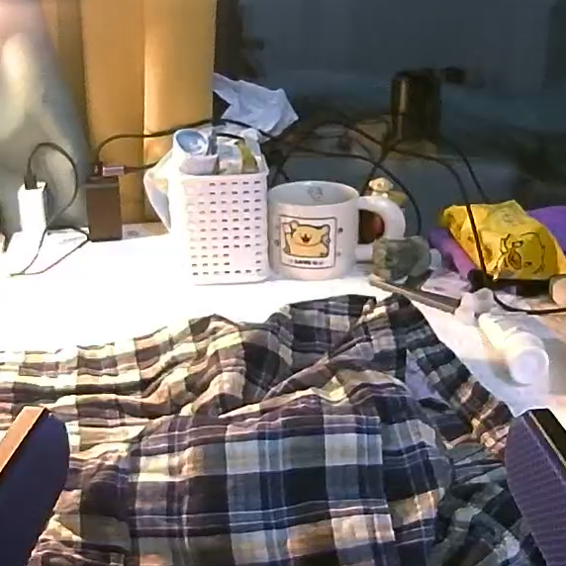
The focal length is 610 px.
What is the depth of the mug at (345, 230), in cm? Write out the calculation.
Physical size: about 14.5 cm
Opposite edges: (270, 230), (404, 230)
Size in the image = 404 - 270 = 134 px
Distance = focal length * physical size / size in the image = 610 * 14.5 / 134 = 66.0 cm
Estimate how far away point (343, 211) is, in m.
0.62
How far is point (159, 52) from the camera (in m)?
0.60
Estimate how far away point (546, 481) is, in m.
0.09
